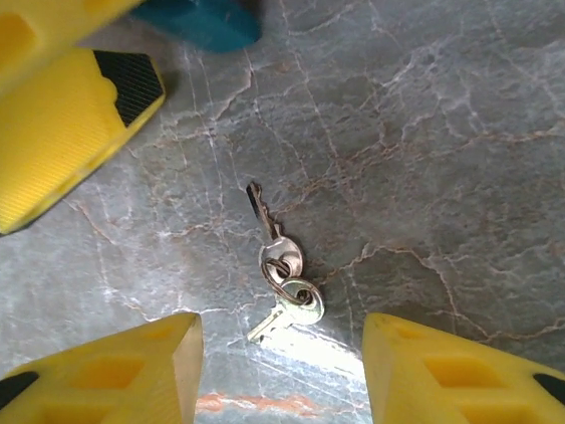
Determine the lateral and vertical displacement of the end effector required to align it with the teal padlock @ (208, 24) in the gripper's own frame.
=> Roughly 19mm to the left and 65mm up.
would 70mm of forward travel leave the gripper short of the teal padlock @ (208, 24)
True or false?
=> False
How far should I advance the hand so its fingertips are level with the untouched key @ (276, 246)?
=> 24mm ahead.
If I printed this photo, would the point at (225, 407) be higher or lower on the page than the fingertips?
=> The point at (225, 407) is lower in the photo.
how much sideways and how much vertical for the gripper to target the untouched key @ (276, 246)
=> The offset is 2mm to the left and 7mm up.
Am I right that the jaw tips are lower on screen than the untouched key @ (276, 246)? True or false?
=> True.
